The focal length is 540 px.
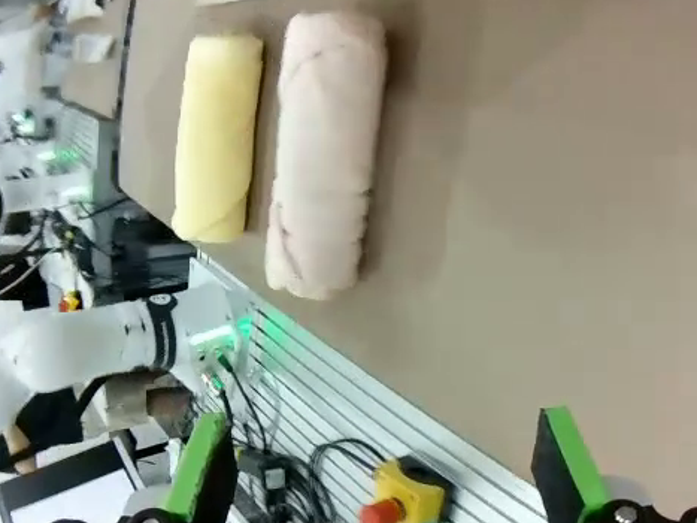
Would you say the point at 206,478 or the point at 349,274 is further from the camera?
the point at 349,274

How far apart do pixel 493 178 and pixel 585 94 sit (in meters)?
0.082

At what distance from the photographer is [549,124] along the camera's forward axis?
0.974 feet

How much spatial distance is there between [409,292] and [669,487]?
0.749 feet

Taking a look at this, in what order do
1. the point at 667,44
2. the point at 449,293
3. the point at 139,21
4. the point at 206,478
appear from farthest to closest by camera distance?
the point at 139,21 → the point at 449,293 → the point at 667,44 → the point at 206,478

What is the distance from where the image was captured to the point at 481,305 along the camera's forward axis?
1.152 ft

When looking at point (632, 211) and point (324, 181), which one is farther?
point (324, 181)

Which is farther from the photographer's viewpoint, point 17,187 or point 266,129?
point 17,187

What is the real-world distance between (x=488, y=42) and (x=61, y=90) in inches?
90.95

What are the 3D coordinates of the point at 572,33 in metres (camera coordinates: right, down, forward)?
(0.127, -0.134, 0.277)

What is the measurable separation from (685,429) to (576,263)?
0.378 ft

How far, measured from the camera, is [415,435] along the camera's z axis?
2.054 ft

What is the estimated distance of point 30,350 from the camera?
0.693 m

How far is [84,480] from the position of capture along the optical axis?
3.492ft

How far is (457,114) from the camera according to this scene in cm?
34.9

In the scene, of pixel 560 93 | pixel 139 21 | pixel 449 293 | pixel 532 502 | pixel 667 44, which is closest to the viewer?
pixel 667 44

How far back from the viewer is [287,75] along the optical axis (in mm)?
371

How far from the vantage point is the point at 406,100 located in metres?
0.383

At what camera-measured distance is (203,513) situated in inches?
4.06

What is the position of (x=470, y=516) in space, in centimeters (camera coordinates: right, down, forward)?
(13.8, 29.5, 56.9)

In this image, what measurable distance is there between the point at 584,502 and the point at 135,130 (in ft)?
2.982

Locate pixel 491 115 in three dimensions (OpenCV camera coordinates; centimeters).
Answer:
(9.0, -9.4, 32.9)

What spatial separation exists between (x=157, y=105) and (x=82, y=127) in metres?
1.299
